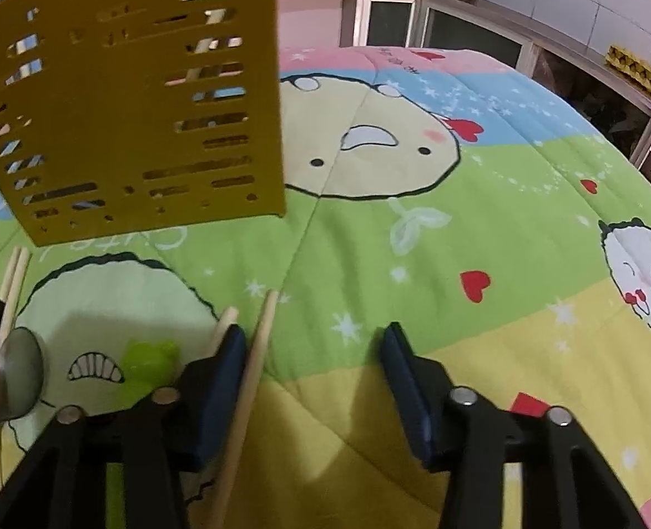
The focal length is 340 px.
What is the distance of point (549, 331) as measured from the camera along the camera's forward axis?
0.123 metres

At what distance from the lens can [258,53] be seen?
0.341 ft

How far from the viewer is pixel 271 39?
0.101 m

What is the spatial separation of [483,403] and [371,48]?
348 millimetres

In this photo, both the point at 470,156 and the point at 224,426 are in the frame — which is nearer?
the point at 224,426

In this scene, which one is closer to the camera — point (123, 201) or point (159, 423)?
point (159, 423)

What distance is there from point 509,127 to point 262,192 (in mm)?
199

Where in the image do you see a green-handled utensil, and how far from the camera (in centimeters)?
(147, 360), 11.0 centimeters

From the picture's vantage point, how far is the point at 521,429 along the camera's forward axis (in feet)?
0.230

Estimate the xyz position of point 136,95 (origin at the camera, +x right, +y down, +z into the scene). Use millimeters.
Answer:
(-71, -63, 103)

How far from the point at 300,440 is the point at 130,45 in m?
0.148

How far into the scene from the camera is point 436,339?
124mm

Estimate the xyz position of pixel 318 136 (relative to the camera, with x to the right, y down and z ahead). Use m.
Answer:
(-0.004, -0.078, 0.199)

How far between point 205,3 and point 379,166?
0.411 ft

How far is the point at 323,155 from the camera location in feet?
0.619

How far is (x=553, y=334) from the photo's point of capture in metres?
0.122

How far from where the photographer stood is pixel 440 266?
0.143 meters

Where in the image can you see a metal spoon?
(15, 371)

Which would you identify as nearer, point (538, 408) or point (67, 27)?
point (67, 27)
